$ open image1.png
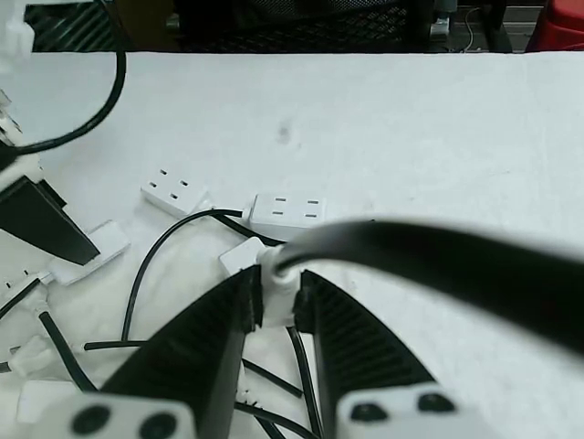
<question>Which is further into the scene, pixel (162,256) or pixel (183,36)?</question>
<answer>Pixel (183,36).</answer>
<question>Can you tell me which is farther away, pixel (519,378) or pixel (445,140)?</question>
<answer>Pixel (445,140).</answer>
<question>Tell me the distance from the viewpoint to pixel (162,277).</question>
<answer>10.7 inches.</answer>
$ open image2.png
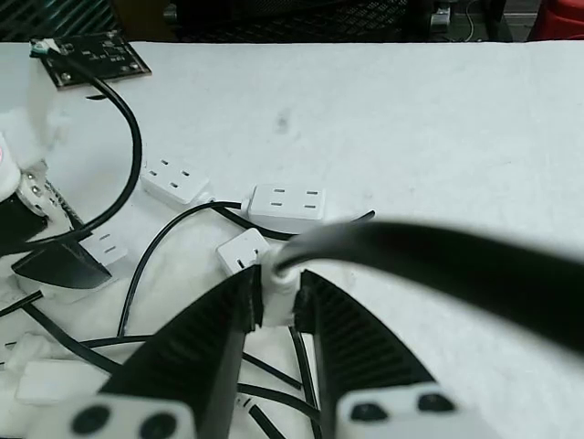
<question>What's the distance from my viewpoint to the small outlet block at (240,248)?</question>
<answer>9.8 inches.</answer>
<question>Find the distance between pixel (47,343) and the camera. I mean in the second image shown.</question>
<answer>9.8 inches.</answer>
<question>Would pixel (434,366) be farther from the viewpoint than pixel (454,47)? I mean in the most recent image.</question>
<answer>No.</answer>
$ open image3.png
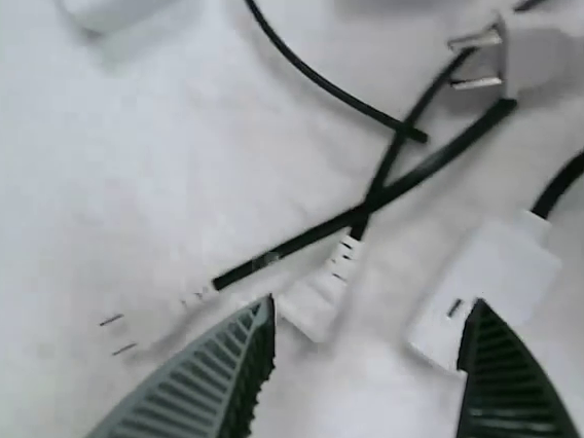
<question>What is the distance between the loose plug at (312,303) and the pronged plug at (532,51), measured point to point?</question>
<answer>4.0 inches.</answer>
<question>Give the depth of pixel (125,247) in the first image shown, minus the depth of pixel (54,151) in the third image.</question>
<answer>4.7 inches.</answer>
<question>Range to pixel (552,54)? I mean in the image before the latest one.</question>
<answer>14.3 inches.</answer>
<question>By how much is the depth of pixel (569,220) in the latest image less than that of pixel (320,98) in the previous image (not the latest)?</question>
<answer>8.5 inches.</answer>
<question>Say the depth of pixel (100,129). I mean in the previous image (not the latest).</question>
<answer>14.8 inches.</answer>
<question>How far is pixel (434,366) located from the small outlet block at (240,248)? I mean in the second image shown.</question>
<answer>4.9 inches.</answer>
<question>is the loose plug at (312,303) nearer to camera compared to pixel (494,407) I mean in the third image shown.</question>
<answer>No.</answer>
